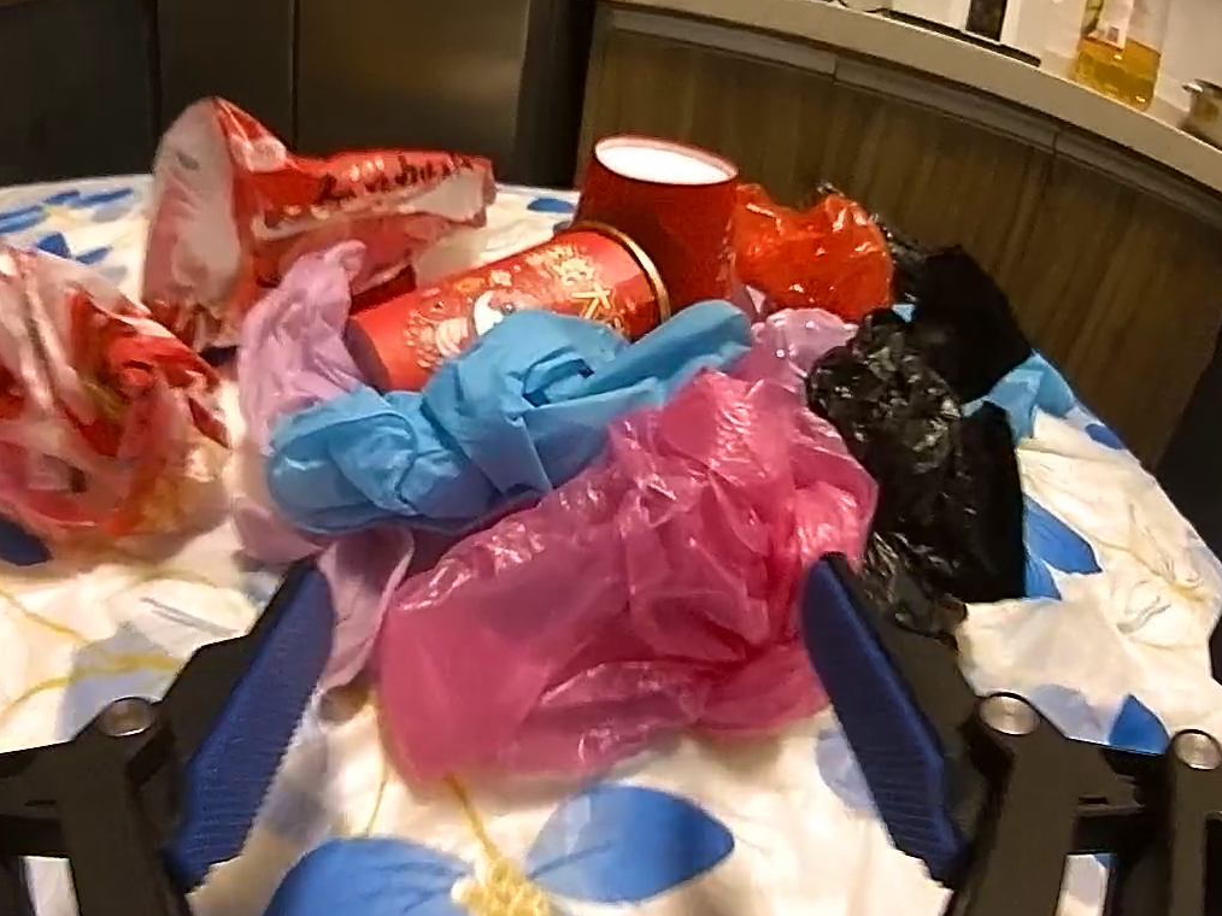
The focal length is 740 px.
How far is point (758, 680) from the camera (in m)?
0.14
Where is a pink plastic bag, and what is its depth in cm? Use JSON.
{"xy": [626, 580], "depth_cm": 13.6}
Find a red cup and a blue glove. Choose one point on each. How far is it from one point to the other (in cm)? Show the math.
Red cup: pixel (662, 206), depth ≈ 23.5 cm
Blue glove: pixel (493, 411), depth ≈ 16.0 cm
Gap in the image plane ≈ 7.9 cm
Depth gap = 23.5 − 16.0 = 7.5 cm
Total distance = √(gap in the image plane² + depth gap²) = √(7.9² + 7.5²) = 10.9 cm
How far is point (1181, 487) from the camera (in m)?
0.32
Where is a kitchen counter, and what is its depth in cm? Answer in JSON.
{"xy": [999, 62], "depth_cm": 68.7}
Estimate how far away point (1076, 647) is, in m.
0.19
